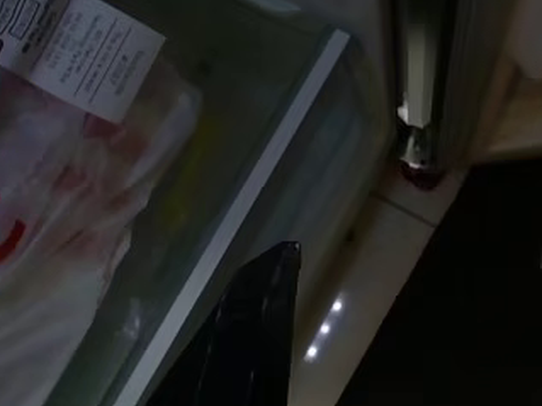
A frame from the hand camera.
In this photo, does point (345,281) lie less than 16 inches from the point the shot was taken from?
nope
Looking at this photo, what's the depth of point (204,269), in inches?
I'd estimate 13.7 inches.
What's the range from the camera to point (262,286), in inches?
Its depth is about 3.8 inches.
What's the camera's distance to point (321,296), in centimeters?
The camera is 69.8 centimeters from point (321,296).
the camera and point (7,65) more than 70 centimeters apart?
nope
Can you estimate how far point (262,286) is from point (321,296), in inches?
Close to 24.0 inches.
